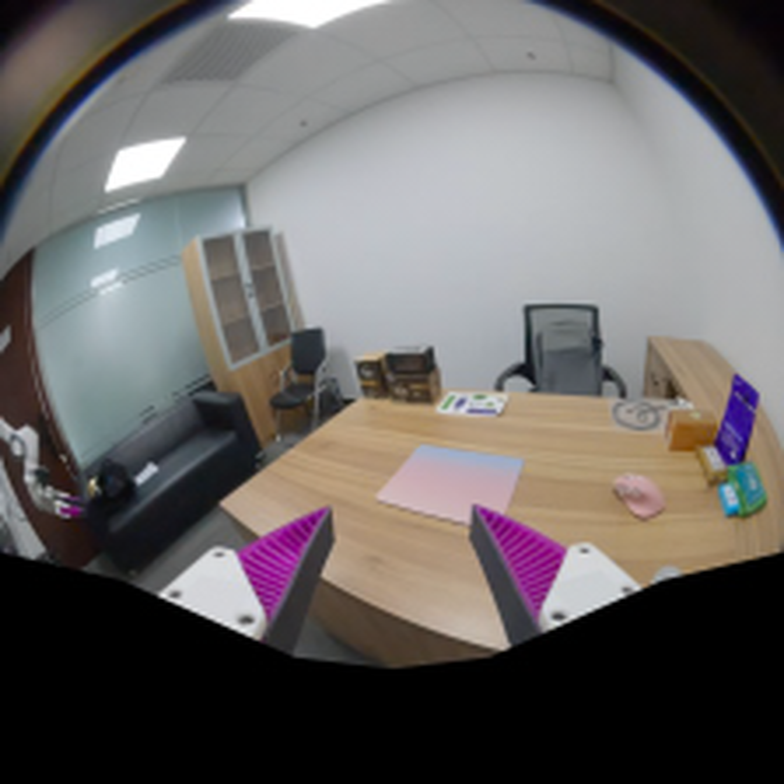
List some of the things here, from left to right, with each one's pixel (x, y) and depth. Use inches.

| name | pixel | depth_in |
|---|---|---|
| black leather sofa | [204, 446] | 72.2 |
| wooden cabinet | [239, 292] | 91.9 |
| black chair | [306, 348] | 103.0 |
| brown box | [372, 365] | 40.7 |
| brown box | [372, 390] | 42.3 |
| brown box | [400, 386] | 38.9 |
| pink and blue mat | [435, 481] | 24.2 |
| black chair | [544, 323] | 56.4 |
| black bag | [568, 355] | 49.7 |
| coiled gray cable | [631, 414] | 25.0 |

